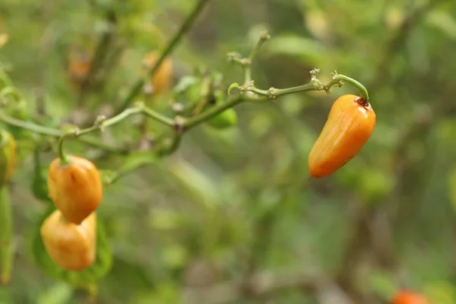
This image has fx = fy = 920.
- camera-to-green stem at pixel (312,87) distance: 0.29 meters
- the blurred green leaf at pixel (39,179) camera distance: 0.35 meters
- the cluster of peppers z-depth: 0.31 meters
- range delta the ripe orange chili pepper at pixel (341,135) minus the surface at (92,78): -0.18 meters
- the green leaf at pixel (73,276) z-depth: 0.37 meters
